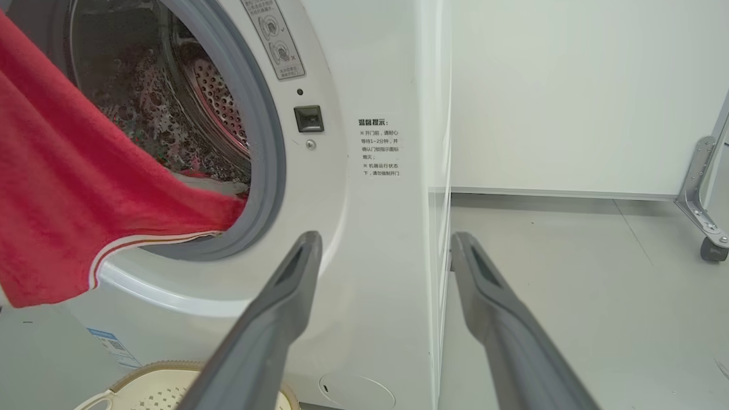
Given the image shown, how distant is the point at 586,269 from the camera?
666mm

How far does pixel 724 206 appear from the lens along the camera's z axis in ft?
2.579

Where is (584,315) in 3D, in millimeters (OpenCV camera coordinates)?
(391, 197, 573)

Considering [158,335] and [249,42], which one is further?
[158,335]

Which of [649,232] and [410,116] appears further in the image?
[649,232]

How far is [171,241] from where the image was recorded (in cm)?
32.0

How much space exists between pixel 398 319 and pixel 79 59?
45.5cm

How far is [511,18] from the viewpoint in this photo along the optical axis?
0.646 m

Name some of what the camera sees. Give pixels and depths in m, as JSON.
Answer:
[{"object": "grey gasket", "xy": [270, 171], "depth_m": 0.284}, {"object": "warning label", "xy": [264, 22], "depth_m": 0.223}]

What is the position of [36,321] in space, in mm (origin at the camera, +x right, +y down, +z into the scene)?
(-741, 264, 728)

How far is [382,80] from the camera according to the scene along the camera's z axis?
20.9cm

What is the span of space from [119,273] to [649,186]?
1048 mm

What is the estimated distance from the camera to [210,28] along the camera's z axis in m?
0.231

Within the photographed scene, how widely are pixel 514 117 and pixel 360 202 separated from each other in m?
0.624

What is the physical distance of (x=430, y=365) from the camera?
1.160ft

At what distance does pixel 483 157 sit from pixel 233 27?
0.699 meters

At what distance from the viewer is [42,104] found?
0.225m
